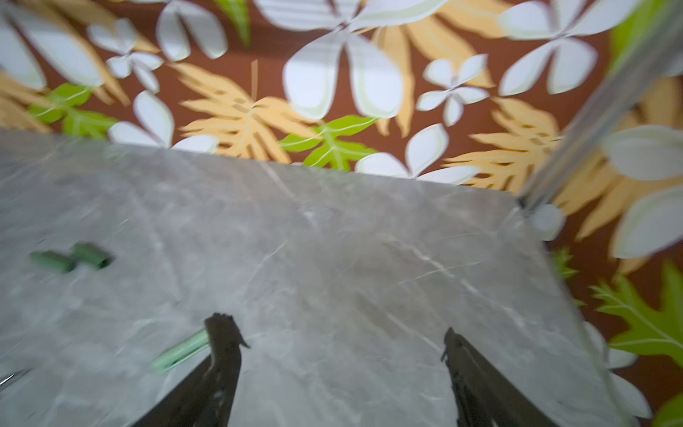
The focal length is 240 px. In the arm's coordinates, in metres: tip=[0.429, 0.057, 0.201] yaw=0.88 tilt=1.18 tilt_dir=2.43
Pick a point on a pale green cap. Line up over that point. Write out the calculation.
Pale green cap: pixel (181, 353)
Going straight down, the gripper lands at: (330, 400)
Error right in the picture: about -0.161 m
Error up in the picture: about 0.039 m
Picture right, in the arm's axes = (cos(yaw), sin(yaw)) = (cos(0.88), sin(0.88)) = (0.637, 0.771)
Picture up, in the arm's axes = (-sin(yaw), cos(yaw)) = (-0.771, 0.637)
Move = error right * picture right + error up * picture up = -0.161 * (0.637, 0.771) + 0.039 * (-0.771, 0.637) = (-0.133, -0.099) m
New position = tip + move = (0.429, 0.057) + (-0.133, -0.099) = (0.296, -0.042) m
Distance to move = sqrt((-0.133)^2 + (-0.099)^2) = 0.166 m
Already lined up (within 0.02 m)? 0.166 >= 0.02, so no
